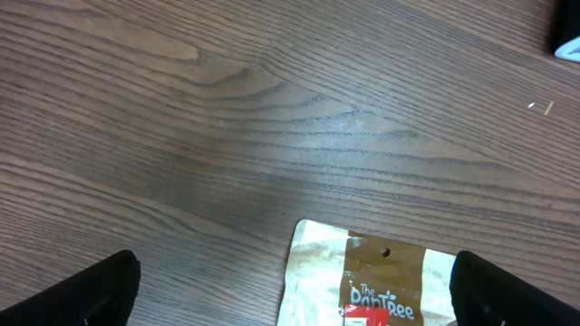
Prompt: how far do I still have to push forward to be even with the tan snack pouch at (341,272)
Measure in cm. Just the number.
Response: 11

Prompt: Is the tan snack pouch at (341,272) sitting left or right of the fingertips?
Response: right

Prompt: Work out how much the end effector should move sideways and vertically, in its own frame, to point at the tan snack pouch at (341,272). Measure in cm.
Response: right 4; down 12

